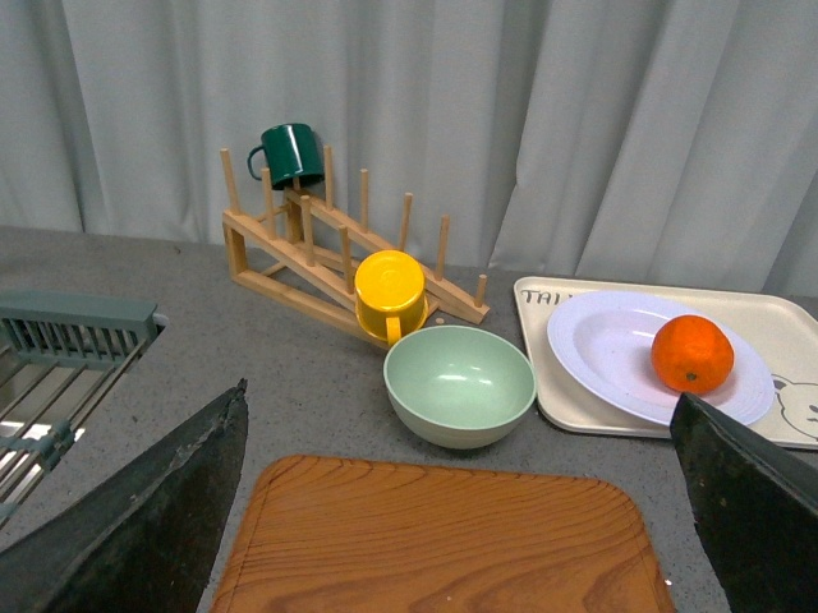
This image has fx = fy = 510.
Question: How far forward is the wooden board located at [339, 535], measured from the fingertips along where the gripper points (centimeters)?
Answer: 16.2 centimeters

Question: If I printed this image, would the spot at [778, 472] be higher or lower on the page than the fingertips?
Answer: lower

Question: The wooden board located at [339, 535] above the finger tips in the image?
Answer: no

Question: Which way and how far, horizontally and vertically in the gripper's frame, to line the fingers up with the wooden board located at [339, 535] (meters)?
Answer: left 0.060 meters, down 0.259 meters

